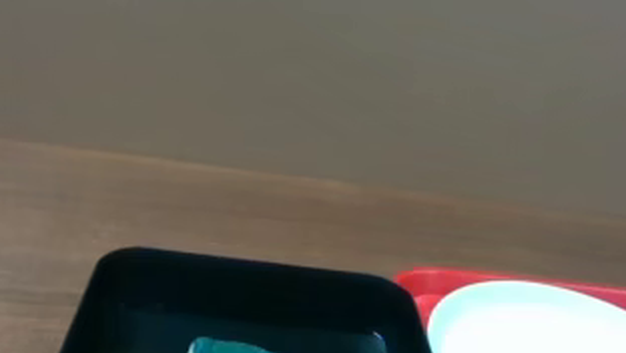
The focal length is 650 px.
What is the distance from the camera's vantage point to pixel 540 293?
0.46 m

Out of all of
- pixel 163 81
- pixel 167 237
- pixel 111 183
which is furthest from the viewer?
pixel 163 81

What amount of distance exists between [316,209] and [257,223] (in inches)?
2.50

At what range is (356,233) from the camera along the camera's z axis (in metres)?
0.54

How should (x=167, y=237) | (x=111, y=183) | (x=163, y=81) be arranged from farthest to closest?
(x=163, y=81) → (x=111, y=183) → (x=167, y=237)

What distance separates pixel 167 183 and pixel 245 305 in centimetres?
20.7

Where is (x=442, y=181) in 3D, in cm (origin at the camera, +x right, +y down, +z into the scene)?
(12.6, 0.6, 64.9)

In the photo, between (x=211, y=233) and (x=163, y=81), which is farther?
(x=163, y=81)

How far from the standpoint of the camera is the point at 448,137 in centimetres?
63.1

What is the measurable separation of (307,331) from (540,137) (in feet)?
1.15

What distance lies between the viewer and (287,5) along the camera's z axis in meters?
0.57

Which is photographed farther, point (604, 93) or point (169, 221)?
point (604, 93)

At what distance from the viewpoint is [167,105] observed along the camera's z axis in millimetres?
601

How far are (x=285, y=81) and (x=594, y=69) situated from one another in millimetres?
280

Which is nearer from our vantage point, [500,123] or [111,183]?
[111,183]

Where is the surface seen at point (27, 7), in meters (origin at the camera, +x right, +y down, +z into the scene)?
(-0.243, -0.143, 0.560)

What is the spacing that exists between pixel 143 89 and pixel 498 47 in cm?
31.9

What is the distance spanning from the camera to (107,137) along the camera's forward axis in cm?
60.9

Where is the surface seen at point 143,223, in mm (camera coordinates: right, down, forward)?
(-131, 37, 495)

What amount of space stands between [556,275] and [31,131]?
0.48 meters

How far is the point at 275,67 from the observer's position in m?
0.59

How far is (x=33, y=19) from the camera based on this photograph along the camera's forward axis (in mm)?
563

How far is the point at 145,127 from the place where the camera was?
607 millimetres
